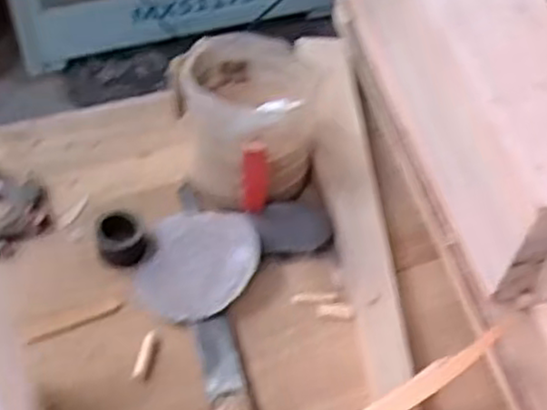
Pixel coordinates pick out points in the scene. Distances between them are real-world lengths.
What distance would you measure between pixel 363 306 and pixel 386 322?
0.088 ft

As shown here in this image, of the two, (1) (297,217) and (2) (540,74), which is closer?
(2) (540,74)

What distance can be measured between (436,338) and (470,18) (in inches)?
11.15

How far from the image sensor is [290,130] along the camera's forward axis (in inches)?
24.44

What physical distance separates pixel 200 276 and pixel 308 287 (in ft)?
0.328

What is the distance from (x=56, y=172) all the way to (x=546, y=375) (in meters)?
0.488

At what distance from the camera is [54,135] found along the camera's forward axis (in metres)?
0.751

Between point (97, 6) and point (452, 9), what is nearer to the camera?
point (452, 9)

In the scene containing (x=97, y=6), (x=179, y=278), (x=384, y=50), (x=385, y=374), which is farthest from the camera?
(x=97, y=6)

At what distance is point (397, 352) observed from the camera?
0.576 metres

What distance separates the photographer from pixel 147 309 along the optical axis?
2.018ft

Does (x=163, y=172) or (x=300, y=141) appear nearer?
(x=300, y=141)

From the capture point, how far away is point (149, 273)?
642mm

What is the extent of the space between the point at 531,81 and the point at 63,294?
435 millimetres

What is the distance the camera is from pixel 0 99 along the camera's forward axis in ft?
5.869

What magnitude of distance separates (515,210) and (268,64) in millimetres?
271

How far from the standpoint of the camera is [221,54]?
66.0 centimetres

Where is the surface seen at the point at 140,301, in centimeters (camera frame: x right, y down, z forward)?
(-11.6, 8.4, 62.1)

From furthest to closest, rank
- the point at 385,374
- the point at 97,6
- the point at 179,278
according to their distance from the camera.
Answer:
the point at 97,6, the point at 179,278, the point at 385,374

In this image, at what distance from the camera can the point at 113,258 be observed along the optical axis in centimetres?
65.1

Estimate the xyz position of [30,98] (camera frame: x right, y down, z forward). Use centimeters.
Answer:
(-62.4, -27.3, 183.5)

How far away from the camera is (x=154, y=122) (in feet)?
2.528

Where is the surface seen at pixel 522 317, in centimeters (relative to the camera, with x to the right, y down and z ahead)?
(19.5, 8.8, 56.1)
